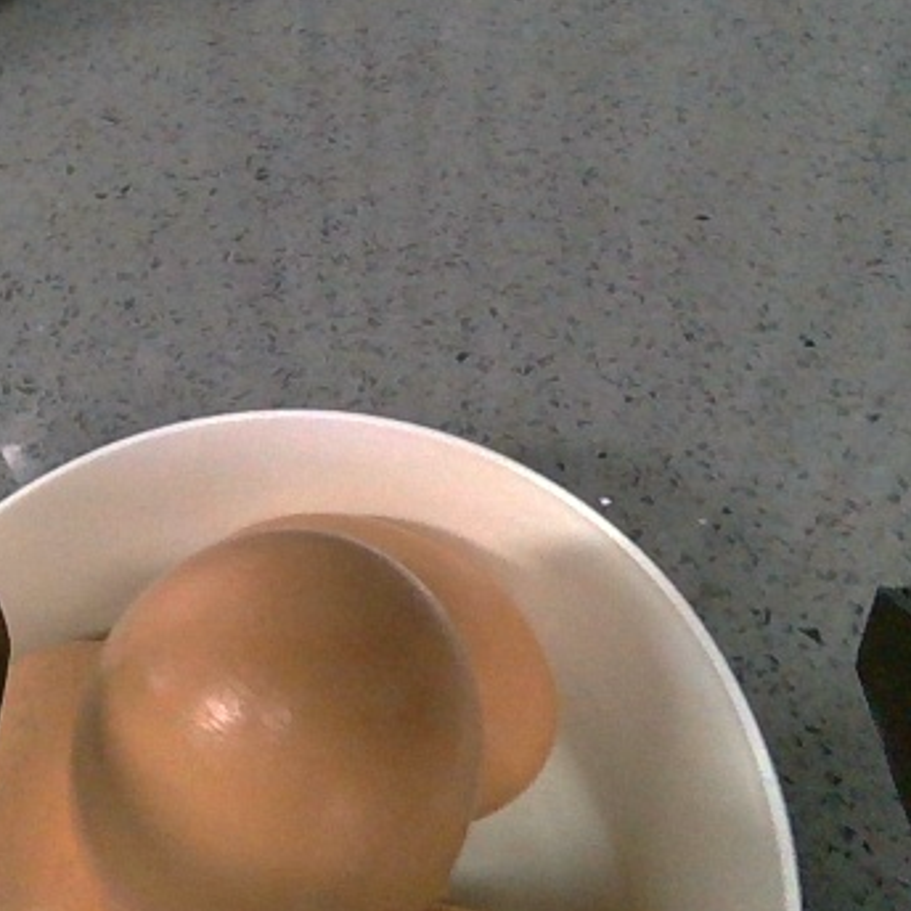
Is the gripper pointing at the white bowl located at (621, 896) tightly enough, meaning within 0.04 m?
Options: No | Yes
No
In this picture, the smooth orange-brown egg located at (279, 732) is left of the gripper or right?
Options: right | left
left
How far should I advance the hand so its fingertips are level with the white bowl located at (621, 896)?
1.3 cm.
